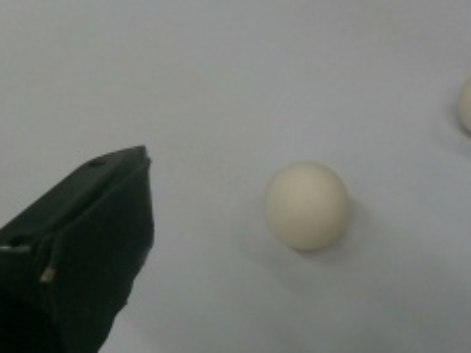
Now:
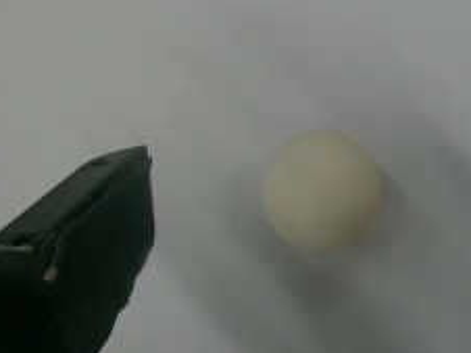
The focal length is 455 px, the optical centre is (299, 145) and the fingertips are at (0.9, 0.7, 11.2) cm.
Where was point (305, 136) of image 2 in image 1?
[292, 164]
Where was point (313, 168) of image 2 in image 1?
[299, 181]
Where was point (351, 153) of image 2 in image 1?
[329, 176]
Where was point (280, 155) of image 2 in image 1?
[274, 177]
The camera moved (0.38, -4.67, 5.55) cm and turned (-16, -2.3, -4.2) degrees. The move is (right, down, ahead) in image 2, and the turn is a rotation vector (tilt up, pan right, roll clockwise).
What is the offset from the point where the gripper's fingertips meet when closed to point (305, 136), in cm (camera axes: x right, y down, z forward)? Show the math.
Same point in image 1: (292, 164)
Lens distortion: small
Without the rotation = (292, 164) rotated by (16, 2.3, 4.2) degrees = (314, 35)
Shift in y = 35 - 136 = -101 px
Pixels from centre = 35 - 145 = -110 px
Depth = (focal length * move down - pixels from centre * move ahead) / shift = (455 * (-4.67) - (-110) * 5.55) / (-101) = (-2124.85 - (-610.5)) / (-101) = -1514.35 / (-101) = 15.0 cm
Right of the camera = (x - centre x) * depth / focal length = (305 - 299) * 15.0 / 455 = 0.2 cm
Down from the camera = (y - centre y) * depth / focal length = (136 - 145) * 15.0 / 455 = -0.3 cm
Offset = (right, down, depth) - fingertips = (0.2, -0.3, 15.0) - (0.9, 0.7, 11.2) = (-0.7, -1.0, 3.8) cm
Would closing now pinch that exact spot? no
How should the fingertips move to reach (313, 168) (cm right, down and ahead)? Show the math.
Same point in image 1: (299, 181)
Lens distortion: small
Without the rotation = (299, 181) rotated by (16, 2.3, 4.2) degrees = (320, 53)
Shift in y = 53 - 168 = -115 px
Pixels from centre = 53 - 145 = -92 px
Depth = (focal length * move down - pixels from centre * move ahead) / shift = (455 * (-4.67) - (-92) * 5.55) / (-115) = (-2124.85 - (-510.6)) / (-115) = -1614.25 / (-115) = 14.0 cm
Right of the camera = (x - centre x) * depth / focal length = (313 - 299) * 14.0 / 455 = 0.4 cm
Down from the camera = (y - centre y) * depth / focal length = (168 - 145) * 14.0 / 455 = 0.7 cm
Offset = (right, down, depth) - fingertips = (0.4, 0.7, 14.0) - (0.9, 0.7, 11.2) = (-0.5, 0.0, 2.8) cm
Would closing now pinch that exact spot? no
